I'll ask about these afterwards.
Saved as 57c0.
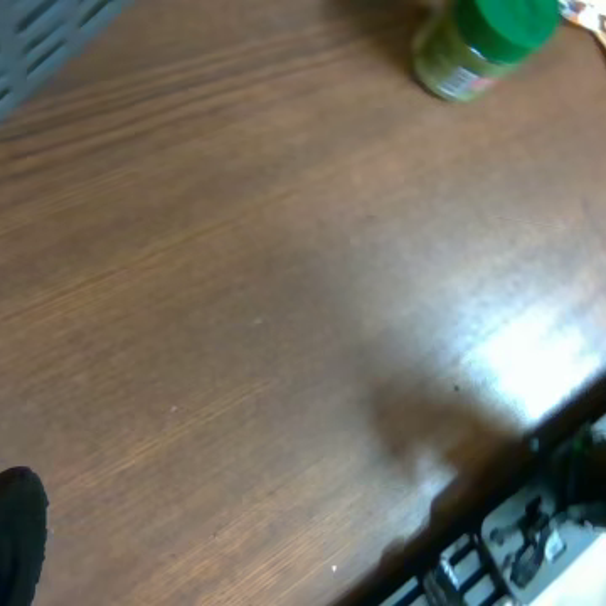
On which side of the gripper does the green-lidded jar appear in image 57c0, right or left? right
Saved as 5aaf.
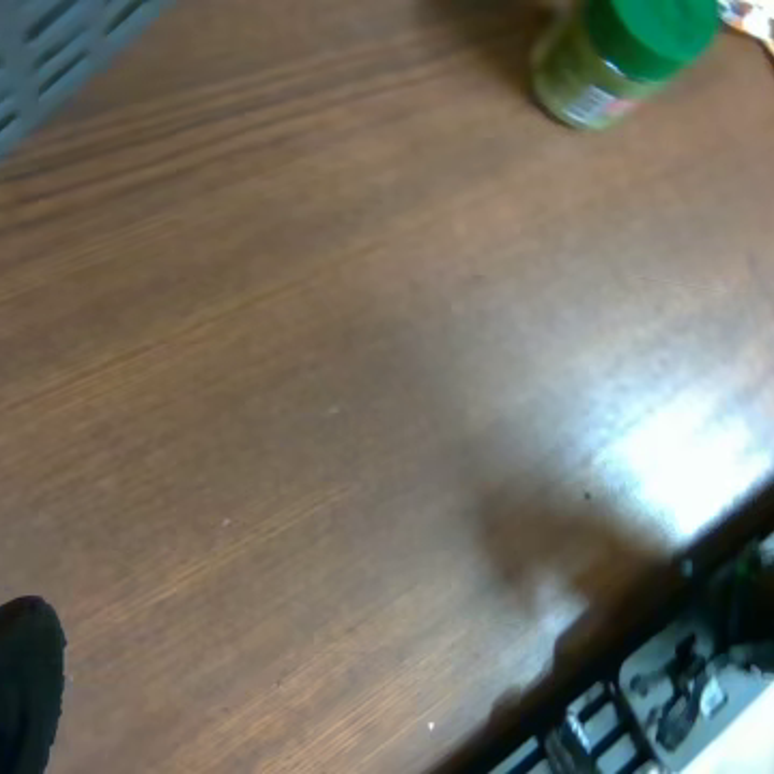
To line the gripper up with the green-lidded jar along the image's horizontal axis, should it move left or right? right
